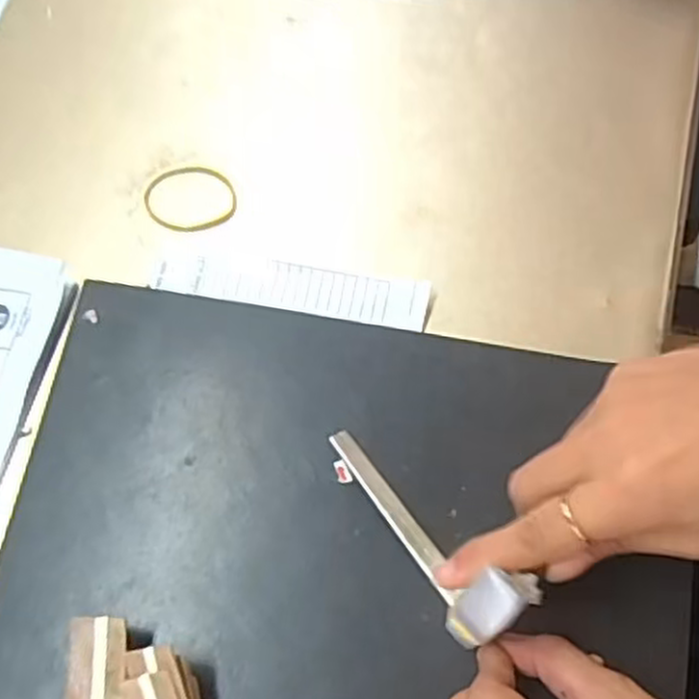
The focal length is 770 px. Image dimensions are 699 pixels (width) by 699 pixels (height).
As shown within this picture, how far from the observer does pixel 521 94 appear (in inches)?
18.66

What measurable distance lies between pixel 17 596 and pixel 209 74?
0.310 m

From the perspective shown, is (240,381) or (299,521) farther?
(240,381)

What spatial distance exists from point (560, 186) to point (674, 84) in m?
0.097

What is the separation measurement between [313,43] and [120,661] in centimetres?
36.4

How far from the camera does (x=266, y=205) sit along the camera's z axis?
1.454 ft

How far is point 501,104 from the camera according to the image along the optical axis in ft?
1.544

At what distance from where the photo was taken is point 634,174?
17.41 inches

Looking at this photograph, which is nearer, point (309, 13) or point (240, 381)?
point (240, 381)

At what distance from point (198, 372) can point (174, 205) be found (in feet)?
0.367

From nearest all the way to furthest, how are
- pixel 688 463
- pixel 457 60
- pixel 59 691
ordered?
pixel 688 463 < pixel 59 691 < pixel 457 60

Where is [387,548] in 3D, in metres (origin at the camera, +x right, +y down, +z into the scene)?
(0.017, 0.089, 0.330)

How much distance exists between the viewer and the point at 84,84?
0.493 metres

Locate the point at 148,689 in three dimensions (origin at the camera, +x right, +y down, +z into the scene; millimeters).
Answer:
(-79, 135, 291)

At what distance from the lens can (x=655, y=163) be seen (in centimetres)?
44.4

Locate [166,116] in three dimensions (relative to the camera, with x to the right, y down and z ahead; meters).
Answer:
(-0.100, -0.123, 0.474)

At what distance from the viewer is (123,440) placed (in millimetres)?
362

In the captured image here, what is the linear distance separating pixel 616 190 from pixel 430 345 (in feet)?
0.500

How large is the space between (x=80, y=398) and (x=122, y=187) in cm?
13.5

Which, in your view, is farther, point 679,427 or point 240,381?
point 240,381

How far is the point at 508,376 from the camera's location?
361mm

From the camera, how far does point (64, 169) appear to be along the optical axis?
0.463 metres

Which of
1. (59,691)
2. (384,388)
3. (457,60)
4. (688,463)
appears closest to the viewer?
(688,463)
